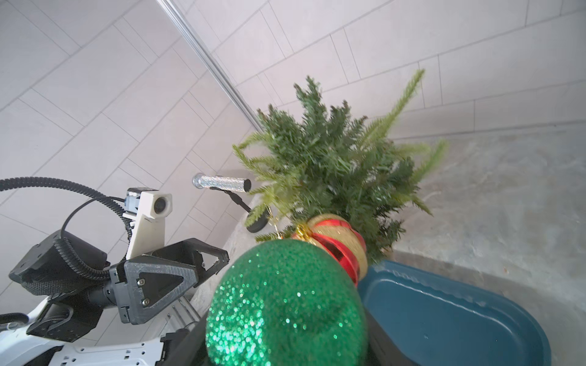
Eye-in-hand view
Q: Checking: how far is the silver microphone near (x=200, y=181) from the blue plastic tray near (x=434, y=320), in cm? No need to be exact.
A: 67 cm
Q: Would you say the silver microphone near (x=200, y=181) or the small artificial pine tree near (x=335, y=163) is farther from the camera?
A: the silver microphone
